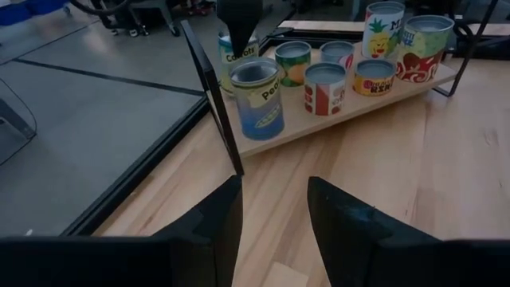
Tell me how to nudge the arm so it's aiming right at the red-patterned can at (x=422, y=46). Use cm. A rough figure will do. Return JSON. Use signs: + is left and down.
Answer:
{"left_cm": -24, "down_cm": -7}
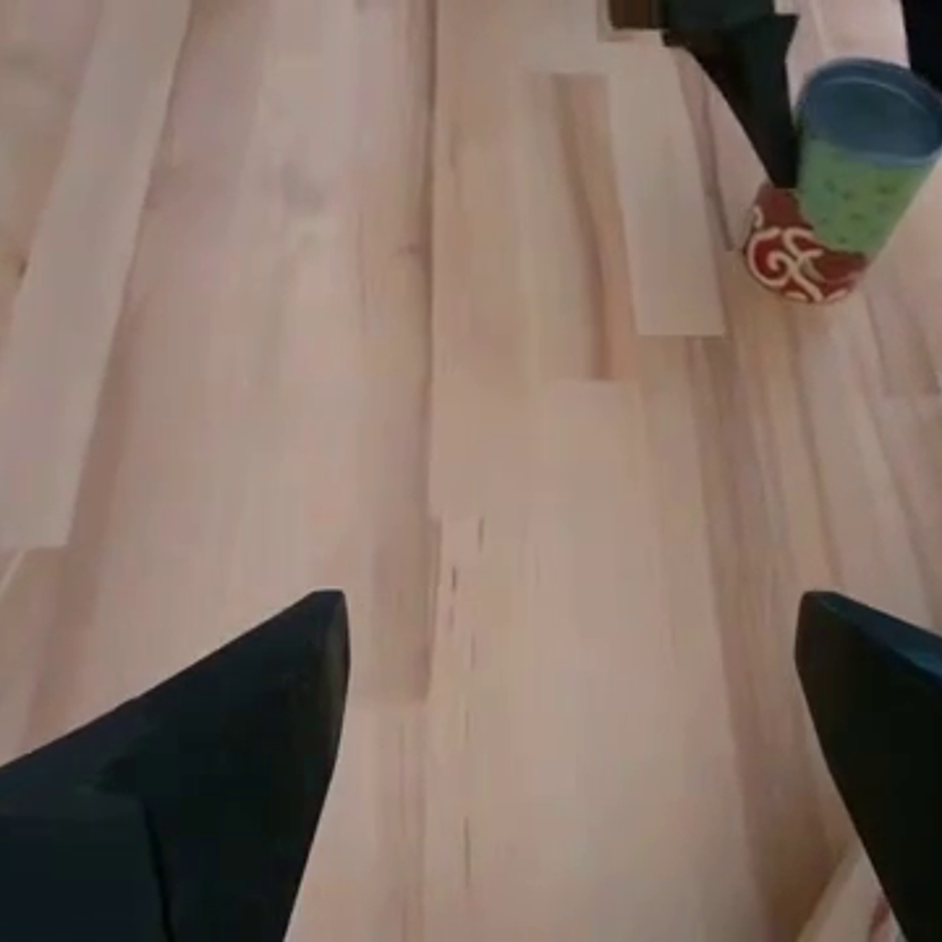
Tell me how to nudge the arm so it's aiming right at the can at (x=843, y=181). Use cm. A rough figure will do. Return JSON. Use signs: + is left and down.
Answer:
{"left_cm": -12, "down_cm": -5}
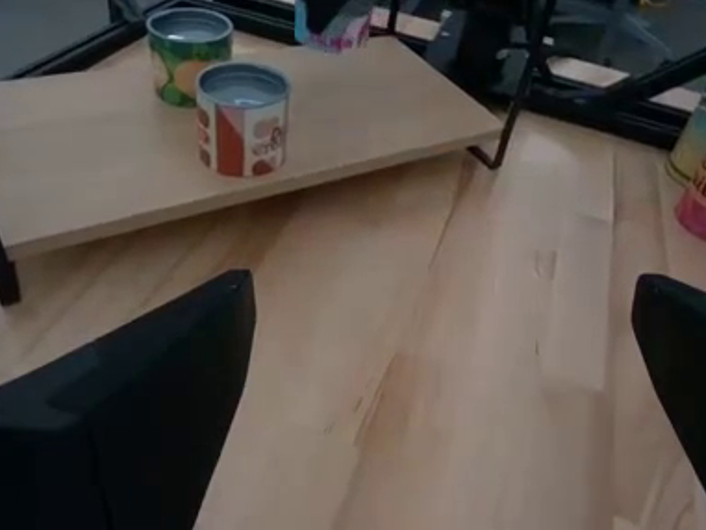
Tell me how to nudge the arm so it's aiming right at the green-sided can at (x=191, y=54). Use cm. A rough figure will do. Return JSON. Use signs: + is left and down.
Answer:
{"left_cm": 17, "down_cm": -1}
